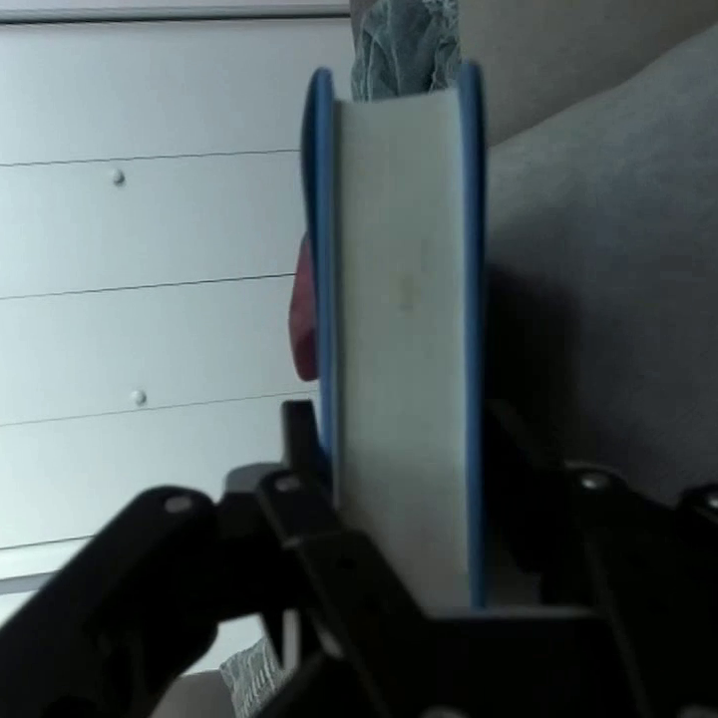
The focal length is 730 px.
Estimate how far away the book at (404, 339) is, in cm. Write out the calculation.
True size: about 3.2 cm
Edges: (315, 343), (482, 336)
Apparent size = sqrt((482 - 315)^2 + (343 - 336)^2) = 167 px
Depth = focal length * true size / apparent size = 730 * 3.2 / 167 = 14.0 cm
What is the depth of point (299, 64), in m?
2.294
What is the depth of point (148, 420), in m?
2.297
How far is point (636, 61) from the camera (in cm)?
31.7
